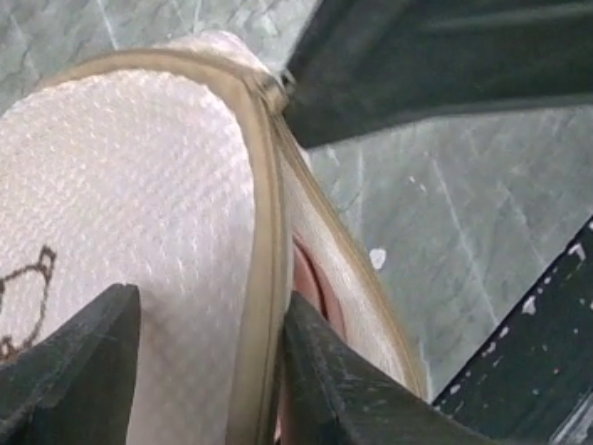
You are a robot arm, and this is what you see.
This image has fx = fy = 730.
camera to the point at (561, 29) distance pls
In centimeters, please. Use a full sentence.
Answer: The distance from the camera to the point at (561, 29) is 12.9 centimetres.
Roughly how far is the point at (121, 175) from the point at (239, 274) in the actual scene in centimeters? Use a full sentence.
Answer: The direct distance between the point at (121, 175) and the point at (239, 274) works out to 4.4 centimetres.
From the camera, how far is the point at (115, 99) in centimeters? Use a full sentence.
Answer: The point at (115, 99) lies at roughly 16.6 centimetres from the camera.
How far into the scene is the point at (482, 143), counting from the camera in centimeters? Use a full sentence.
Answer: From where the picture was taken, the point at (482, 143) is about 38.6 centimetres away.
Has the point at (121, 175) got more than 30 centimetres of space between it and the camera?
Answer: nope
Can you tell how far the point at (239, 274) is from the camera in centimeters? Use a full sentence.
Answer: The camera sees the point at (239, 274) at a depth of 12.9 centimetres.
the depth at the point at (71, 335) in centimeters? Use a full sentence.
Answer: Relative to the camera, the point at (71, 335) sits at a depth of 11.0 centimetres.
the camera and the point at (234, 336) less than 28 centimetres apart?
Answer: yep
